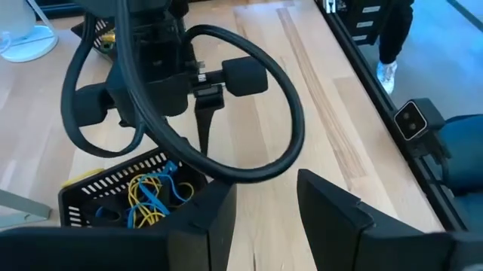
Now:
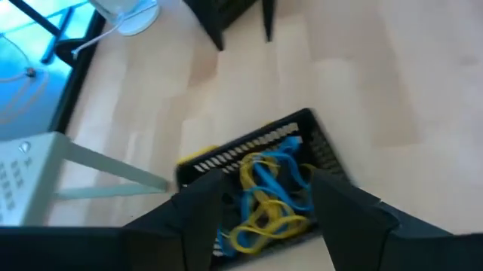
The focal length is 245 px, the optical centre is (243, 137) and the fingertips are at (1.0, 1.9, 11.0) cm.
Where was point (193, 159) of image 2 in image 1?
[80, 181]
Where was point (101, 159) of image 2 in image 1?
out of view
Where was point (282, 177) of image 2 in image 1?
[163, 194]
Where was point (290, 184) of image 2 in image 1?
[168, 199]
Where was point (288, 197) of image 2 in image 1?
[167, 210]
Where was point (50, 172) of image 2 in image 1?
out of view
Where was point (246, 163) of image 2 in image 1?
[133, 184]
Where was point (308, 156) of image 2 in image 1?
[187, 176]
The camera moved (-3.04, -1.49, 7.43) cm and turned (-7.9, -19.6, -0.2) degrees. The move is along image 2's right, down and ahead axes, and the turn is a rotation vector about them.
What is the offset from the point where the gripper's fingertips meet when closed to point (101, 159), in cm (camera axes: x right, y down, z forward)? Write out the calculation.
Same point in image 1: out of view, so can't triangulate
Estimated depth ≈ 22.5 cm
Right of the camera ≈ -13.2 cm
Down from the camera ≈ 2.1 cm
Offset = (right, down, depth) - fingertips = (-13.2, 2.1, 22.5) - (1.0, 1.9, 11.0) = (-14.2, 0.2, 11.5) cm
If I closed now, would that point be between the fingertips? no
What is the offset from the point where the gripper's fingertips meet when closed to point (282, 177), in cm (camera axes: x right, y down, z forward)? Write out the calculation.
Same point in image 1: (163, 194)
Lens distortion: small
Corrected for the turn = (163, 194) rotated by (7.9, 19.6, 0.2) degrees = (250, 157)
Disparity in x = 250 - 282 = -32 px
Pixels from centre = 250 - 243 = 7 px
Depth = (focal length × move right - pixels from centre × move ahead) / disparity = (245 × (-3.04) - 7 × 7.43) / (-32) = (-744.8 - 52.01) / (-32) = -796.81 / (-32) = 24.9 cm
Right of the camera = (x - centre x) × depth / focal length = (282 - 243) × 24.9 / 245 = 4.0 cm
Down from the camera = (y - centre y) × depth / focal length = (177 - 137) × 24.9 / 245 = 4.1 cm
Offset = (right, down, depth) - fingertips = (4.0, 4.1, 24.9) - (1.0, 1.9, 11.0) = (3.0, 2.2, 13.9) cm
If I closed now, would that point be between the fingertips? no
